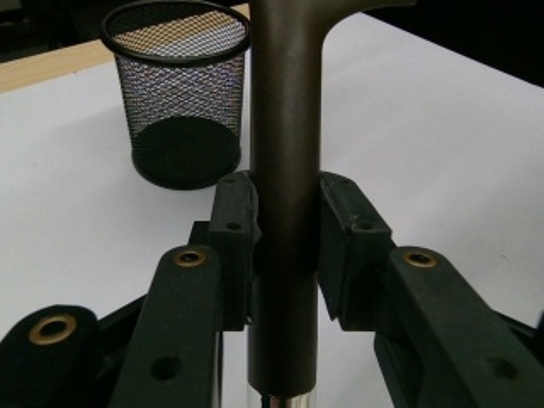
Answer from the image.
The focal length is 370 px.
Could you estimate how far pixel [322, 181] is from the camera? Write numbers in words.
Answer: Four inches.
Determine whether pixel [226, 29] or pixel [194, 366] is closer to the camera.
Answer: Pixel [194, 366].
What's the length of the vector from pixel [417, 376] to pixel [332, 182]? Write numbers in words.
Answer: Two inches.
Between pixel [46, 262] and pixel [226, 29], what's the distance? Write numbers in words.
Answer: Seven inches.
Which has the larger distance to the camera, pixel [332, 182] or pixel [391, 130]?
Answer: Pixel [391, 130].
Determine the distance from pixel [322, 181] to pixel [391, 130]. Write numbers in words.
Answer: Ten inches.
Quick sanity check: pixel [46, 262] more than 4 inches out from the camera? (yes/no)
Answer: Yes.
